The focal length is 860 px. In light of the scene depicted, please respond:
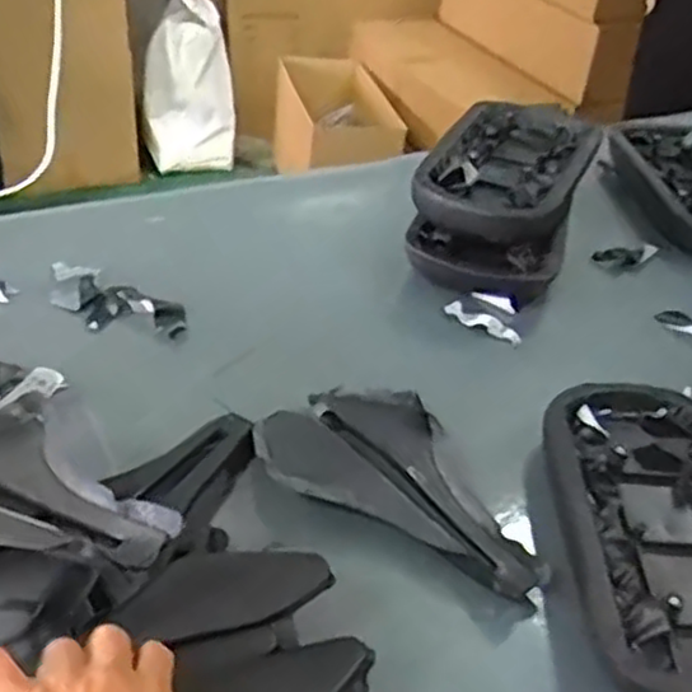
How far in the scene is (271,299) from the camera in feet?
3.052

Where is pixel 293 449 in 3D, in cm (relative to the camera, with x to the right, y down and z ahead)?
(-3.9, 7.7, 62.3)

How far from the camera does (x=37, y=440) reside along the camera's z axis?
540mm

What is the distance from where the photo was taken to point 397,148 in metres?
2.514

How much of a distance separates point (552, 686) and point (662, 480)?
0.192 metres

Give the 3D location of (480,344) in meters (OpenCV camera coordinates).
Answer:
(0.126, 0.000, 0.813)

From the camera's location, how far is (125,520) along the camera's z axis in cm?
45.8

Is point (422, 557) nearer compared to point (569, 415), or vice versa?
point (422, 557)

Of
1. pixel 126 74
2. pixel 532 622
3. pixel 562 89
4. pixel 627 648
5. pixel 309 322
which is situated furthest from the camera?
pixel 126 74

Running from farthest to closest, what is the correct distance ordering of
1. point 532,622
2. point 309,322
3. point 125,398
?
point 309,322
point 125,398
point 532,622

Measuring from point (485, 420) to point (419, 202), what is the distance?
220 millimetres

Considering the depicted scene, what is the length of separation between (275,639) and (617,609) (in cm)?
20.3

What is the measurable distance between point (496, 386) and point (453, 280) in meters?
0.113

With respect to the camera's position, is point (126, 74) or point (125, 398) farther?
point (126, 74)

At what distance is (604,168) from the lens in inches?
43.98

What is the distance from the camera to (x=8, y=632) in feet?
1.417

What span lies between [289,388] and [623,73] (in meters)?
1.634

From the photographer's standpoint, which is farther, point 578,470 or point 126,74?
point 126,74

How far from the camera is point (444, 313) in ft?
2.701

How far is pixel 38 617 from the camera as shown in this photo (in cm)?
44.2

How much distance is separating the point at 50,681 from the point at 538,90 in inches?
92.98

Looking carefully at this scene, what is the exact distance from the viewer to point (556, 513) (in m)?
0.596

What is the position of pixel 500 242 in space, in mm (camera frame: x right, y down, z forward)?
(150, -98, 852)
